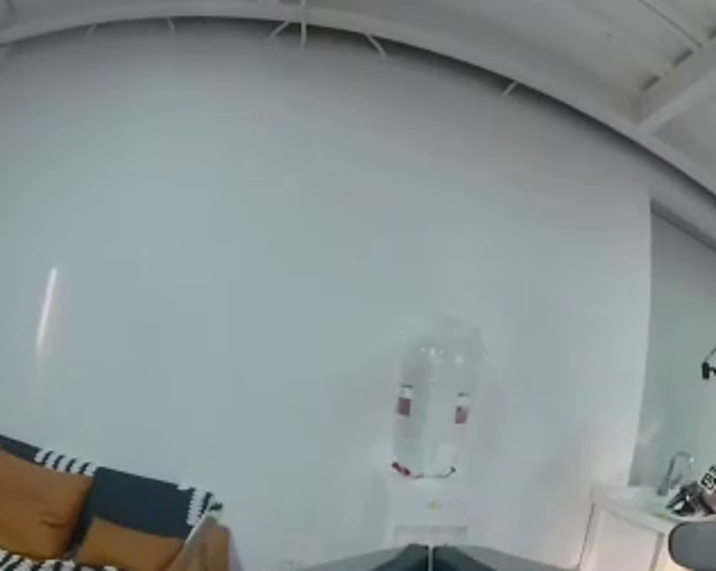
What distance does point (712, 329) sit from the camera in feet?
5.341

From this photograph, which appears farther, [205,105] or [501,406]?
[205,105]

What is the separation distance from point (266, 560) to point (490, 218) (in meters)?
1.704

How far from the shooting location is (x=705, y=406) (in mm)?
1442

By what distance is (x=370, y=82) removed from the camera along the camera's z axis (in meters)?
1.641

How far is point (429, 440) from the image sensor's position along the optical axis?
95.6 centimetres

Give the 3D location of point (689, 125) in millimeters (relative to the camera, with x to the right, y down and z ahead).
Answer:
(1940, -1167, 1532)

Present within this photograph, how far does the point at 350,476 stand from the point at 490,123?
1756 millimetres

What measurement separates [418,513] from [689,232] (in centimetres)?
269.7

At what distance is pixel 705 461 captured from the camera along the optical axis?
4.351ft

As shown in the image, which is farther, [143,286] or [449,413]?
[143,286]

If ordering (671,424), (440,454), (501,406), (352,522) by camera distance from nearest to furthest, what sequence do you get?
(440,454), (352,522), (501,406), (671,424)

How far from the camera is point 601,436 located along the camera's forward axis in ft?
4.022

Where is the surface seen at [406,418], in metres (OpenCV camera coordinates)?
(0.147, 0.415, 1.013)

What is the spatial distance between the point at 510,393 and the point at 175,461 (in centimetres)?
135.4

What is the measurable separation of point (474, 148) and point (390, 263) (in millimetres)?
734

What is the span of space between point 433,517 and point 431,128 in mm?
1626

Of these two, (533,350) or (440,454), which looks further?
(533,350)

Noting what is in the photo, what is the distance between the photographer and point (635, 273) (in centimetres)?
149.6

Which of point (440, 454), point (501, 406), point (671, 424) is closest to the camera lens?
point (440, 454)

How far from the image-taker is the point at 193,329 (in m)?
1.265

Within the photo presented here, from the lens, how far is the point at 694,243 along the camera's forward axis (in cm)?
181.9

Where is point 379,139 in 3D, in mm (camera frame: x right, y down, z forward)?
(80, -654, 1546)
